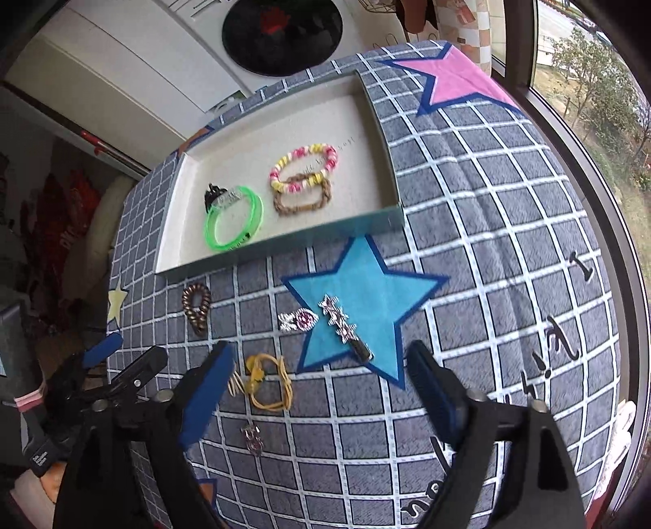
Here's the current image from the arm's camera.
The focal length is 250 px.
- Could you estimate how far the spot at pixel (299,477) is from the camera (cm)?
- Approximately 17.0cm.
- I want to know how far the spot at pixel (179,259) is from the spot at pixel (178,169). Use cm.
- Approximately 14.5cm.
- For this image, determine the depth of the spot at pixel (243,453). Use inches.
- Approximately 7.7in.
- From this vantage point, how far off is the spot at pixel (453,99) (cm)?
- Approximately 19.7cm.
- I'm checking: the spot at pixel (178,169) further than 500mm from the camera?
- No.
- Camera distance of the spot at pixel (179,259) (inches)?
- Approximately 11.7in.
